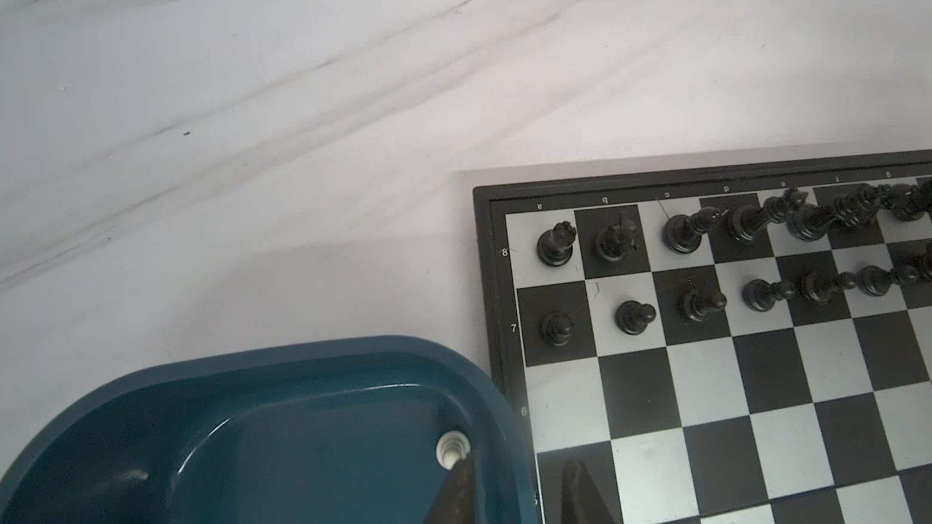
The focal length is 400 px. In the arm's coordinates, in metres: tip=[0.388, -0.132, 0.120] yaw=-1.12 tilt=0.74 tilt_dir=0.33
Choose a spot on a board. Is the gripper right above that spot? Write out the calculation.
Board: pixel (837, 460)
Spot straight below the gripper: (501, 451)
Error right in the image ≈ 0.169 m
Error up in the image ≈ -0.015 m
Image right, in the arm's axes = (cos(yaw), sin(yaw)) = (cos(-1.12), sin(-1.12)) = (0.436, -0.900)
Image up, in the arm's axes = (-sin(yaw), cos(yaw)) = (0.900, 0.436)
Move = error right · image right + error up · image up = 0.169 · (0.436, -0.900) + (-0.015) · (0.900, 0.436) = (0.060, -0.159) m
New position = tip + move = (0.388, -0.132) + (0.060, -0.159) = (0.448, -0.291) m
Distance to move = √(0.060² + (-0.159)²) = 0.170 m
Lined up (within 0.02 m)? 0.170 ≥ 0.02, so no
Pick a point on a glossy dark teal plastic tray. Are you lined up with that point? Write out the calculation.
Glossy dark teal plastic tray: pixel (229, 490)
Spot straight below the gripper: (501, 451)
Error right in the image ≈ -0.116 m
Error up in the image ≈ -0.022 m
Image right, in the arm's axes = (cos(yaw), sin(yaw)) = (cos(-1.12), sin(-1.12)) = (0.436, -0.900)
Image up, in the arm's axes = (-sin(yaw), cos(yaw)) = (0.900, 0.436)
Move = error right · image right + error up · image up = -0.116 · (0.436, -0.900) + (-0.022) · (0.900, 0.436) = (-0.070, 0.095) m
New position = tip + move = (0.388, -0.132) + (-0.070, 0.095) = (0.318, -0.037) m
Distance to move = √((-0.070)² + 0.095²) = 0.118 m
Lined up (within 0.02 m)? 0.118 ≥ 0.02, so no
